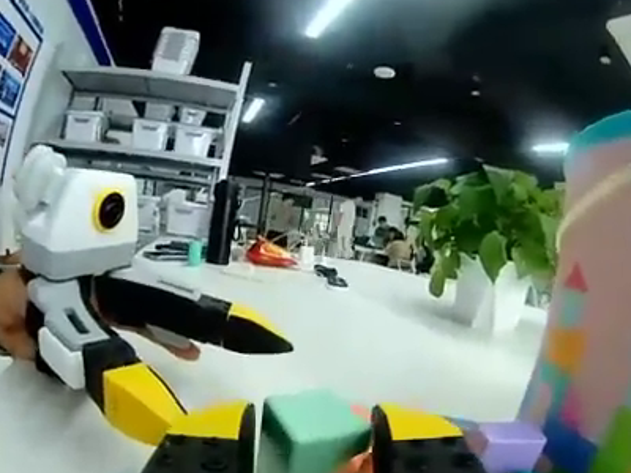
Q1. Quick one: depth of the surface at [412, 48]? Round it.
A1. Approx. 9 ft

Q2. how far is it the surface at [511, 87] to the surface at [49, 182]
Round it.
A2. Approx. 12 ft

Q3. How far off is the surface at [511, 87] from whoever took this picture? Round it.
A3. Approx. 9 ft

